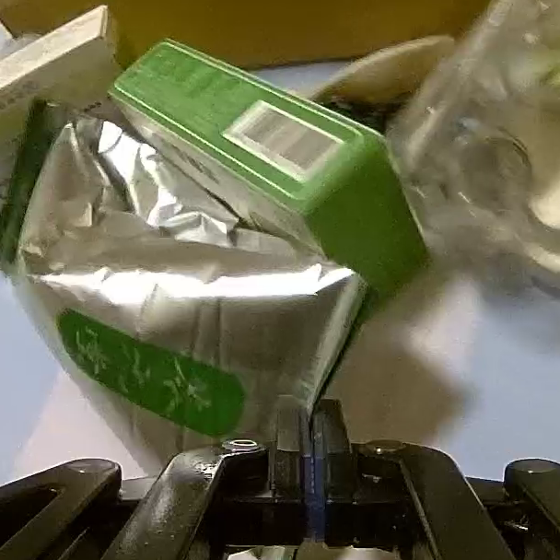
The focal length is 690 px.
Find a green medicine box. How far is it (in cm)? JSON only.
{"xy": [309, 176], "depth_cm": 17.4}
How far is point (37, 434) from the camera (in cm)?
23.2
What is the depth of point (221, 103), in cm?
20.3
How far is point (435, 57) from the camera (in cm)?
23.8
